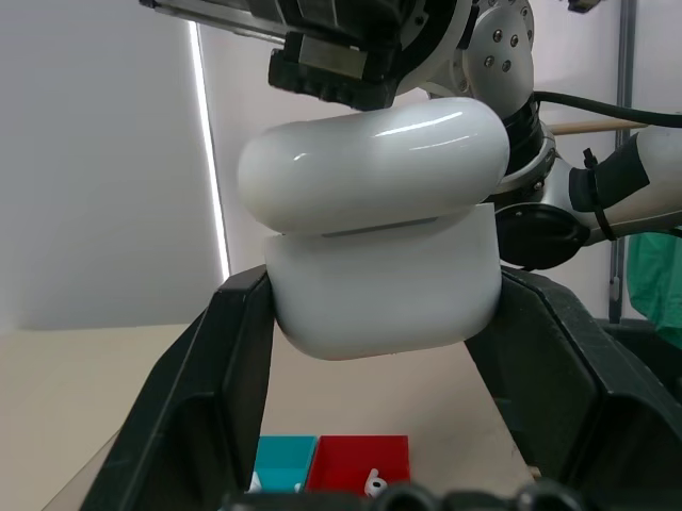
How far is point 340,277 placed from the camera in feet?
0.284

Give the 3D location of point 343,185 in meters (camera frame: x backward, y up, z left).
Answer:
(-0.075, 0.013, 0.000)

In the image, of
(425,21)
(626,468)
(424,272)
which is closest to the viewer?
(626,468)

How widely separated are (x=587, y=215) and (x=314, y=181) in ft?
0.918

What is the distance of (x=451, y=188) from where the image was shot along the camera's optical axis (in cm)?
7.7

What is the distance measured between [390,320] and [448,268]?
1.6 centimetres

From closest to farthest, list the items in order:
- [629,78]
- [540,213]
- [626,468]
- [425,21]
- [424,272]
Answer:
[626,468], [424,272], [425,21], [540,213], [629,78]

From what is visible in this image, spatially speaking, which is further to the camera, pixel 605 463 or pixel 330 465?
pixel 330 465

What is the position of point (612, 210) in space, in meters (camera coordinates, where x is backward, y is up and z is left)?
(-0.284, 0.032, -0.185)

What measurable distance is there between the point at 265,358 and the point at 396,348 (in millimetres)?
29

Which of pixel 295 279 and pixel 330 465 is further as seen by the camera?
pixel 330 465

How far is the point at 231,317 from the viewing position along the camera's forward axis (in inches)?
3.02

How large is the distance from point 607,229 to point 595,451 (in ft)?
0.909

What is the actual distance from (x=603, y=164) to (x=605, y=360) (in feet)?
0.933

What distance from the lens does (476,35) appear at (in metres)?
0.201

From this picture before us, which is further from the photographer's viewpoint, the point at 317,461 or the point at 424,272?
the point at 317,461

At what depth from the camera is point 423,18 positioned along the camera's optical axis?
0.126 m

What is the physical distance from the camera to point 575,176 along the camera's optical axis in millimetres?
296

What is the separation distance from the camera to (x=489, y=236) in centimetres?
8.8

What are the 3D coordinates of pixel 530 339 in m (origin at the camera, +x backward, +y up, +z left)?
(-0.079, -0.015, -0.035)

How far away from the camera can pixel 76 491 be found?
0.354 meters

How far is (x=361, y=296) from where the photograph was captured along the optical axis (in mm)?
87

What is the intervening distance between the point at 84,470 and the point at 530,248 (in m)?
0.434
